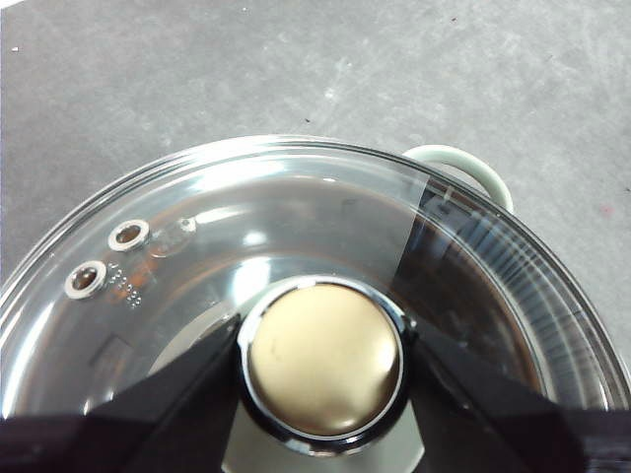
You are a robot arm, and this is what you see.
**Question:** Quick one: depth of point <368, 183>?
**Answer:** 20.6 centimetres

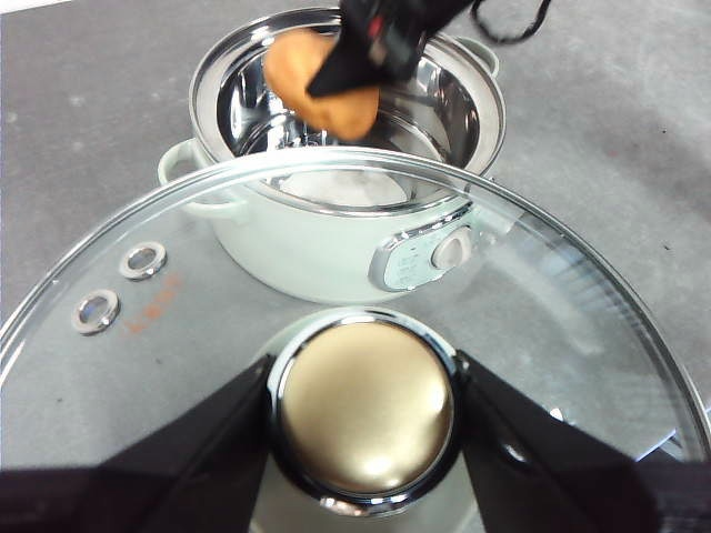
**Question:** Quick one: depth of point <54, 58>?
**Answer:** 59.3 centimetres

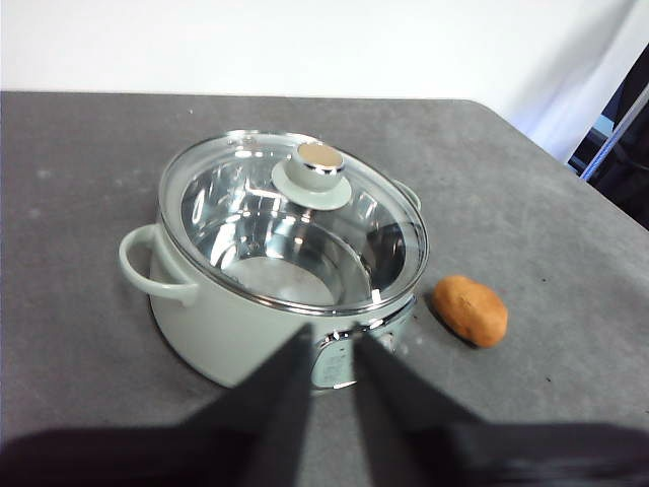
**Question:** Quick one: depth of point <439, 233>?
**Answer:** 68.8 centimetres

